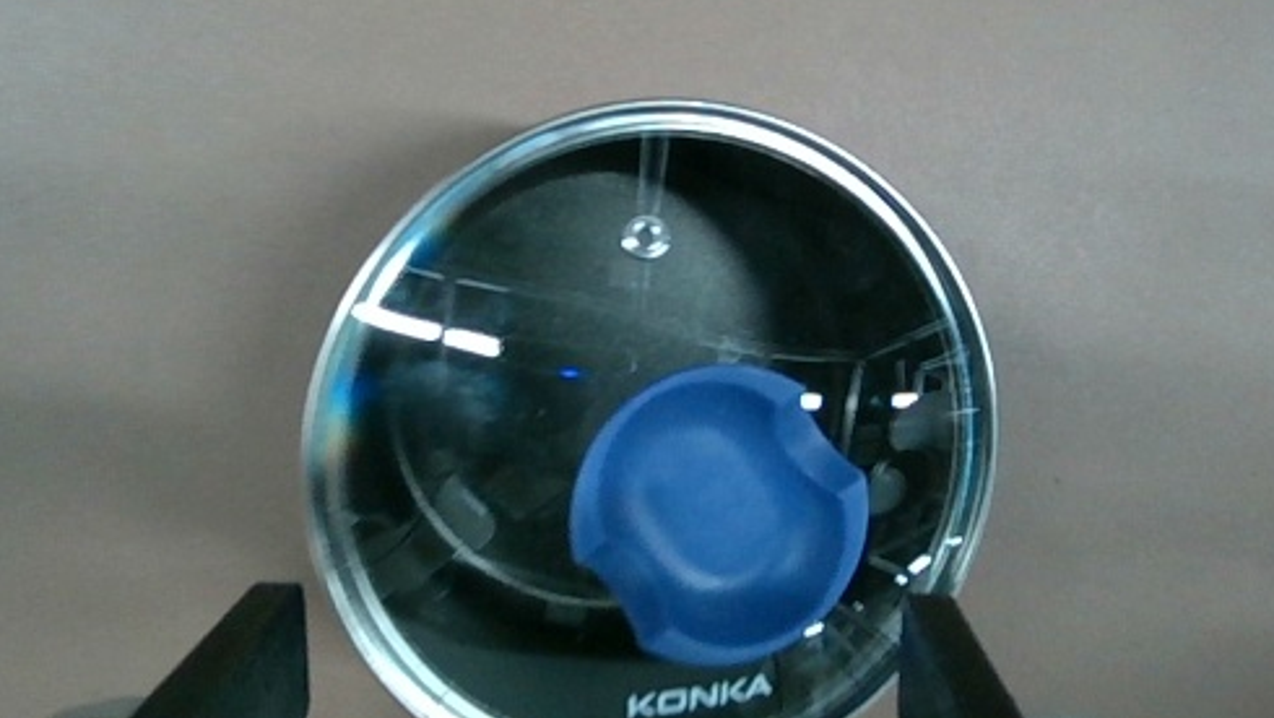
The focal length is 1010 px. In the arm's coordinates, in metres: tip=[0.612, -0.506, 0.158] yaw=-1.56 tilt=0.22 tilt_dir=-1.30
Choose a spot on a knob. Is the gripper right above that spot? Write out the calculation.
Knob: pixel (716, 516)
Where the gripper would land: (535, 462)
Error right in the picture ≈ 0.027 m
Error up in the picture ≈ 0.012 m (measured parallel to the ground, though from here the point appears below the landing spot)
Picture right, in the arm's axes = (cos(yaw), sin(yaw)) = (cos(-1.56), sin(-1.56)) = (0.011, -1.000)
Picture up, in the arm's axes = (-sin(yaw), cos(yaw)) = (1.000, 0.011)
Move = error right × picture right + error up × picture up = 0.027 × (0.011, -1.000) + 0.012 × (1.000, 0.011) = (0.012, -0.027) m
Target = tip + move = (0.612, -0.506) + (0.012, -0.027) = (0.624, -0.533) m
Distance to move = √(0.012² + (-0.027)²) = 0.030 m
Lined up (within 0.02 m)? 0.030 ≥ 0.02, so no
